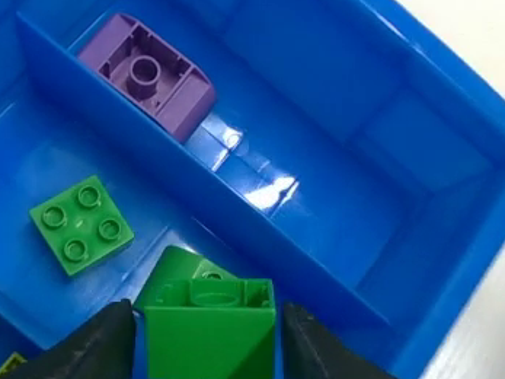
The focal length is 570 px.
<question>To get to the purple lego located at (146, 69) in this view, which way must the blue tray located at (357, 171) slide, left or right? Format: JSON</question>
<answer>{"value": "left"}</answer>
<question>Which side of the blue tray located at (357, 171) is the green studded square brick located at (82, 225) on in the image, left or right? Format: JSON</question>
<answer>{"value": "left"}</answer>
<question>For reaching the blue tray located at (357, 171), does the purple lego located at (146, 69) go up or down in the picture? Format: JSON</question>
<answer>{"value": "down"}</answer>
<question>Moving the purple lego located at (146, 69) toward the green studded square brick located at (82, 225): up or down, as seen in the picture? Format: JSON</question>
<answer>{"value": "down"}</answer>
